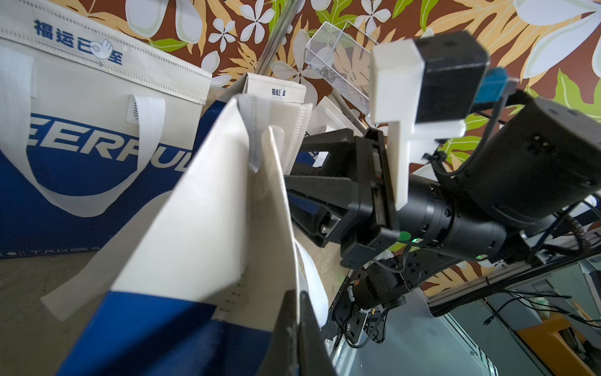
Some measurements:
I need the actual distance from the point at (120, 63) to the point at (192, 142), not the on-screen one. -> about 3.5 in
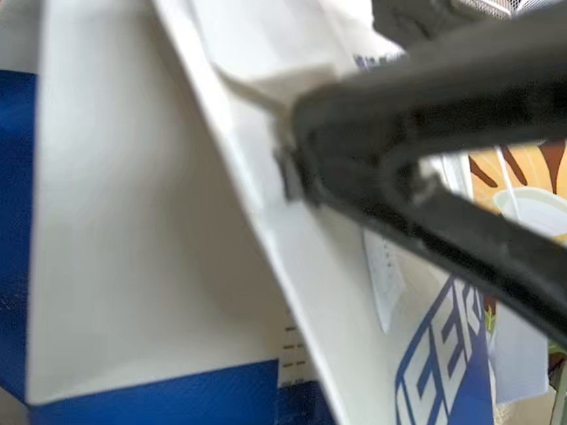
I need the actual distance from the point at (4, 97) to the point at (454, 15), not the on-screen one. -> about 8.8 in
